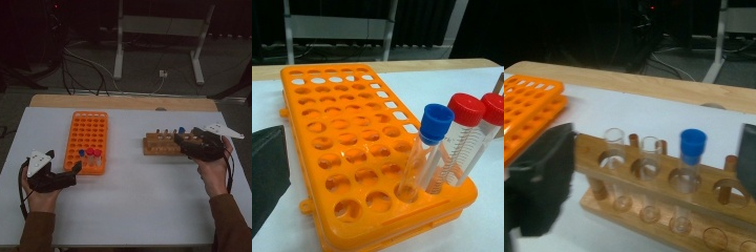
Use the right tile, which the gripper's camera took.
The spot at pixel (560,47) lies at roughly 1555 mm from the camera.
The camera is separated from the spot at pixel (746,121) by 312 mm.
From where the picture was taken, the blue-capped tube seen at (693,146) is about 134 mm away.
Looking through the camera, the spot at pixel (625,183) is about 166 mm away.
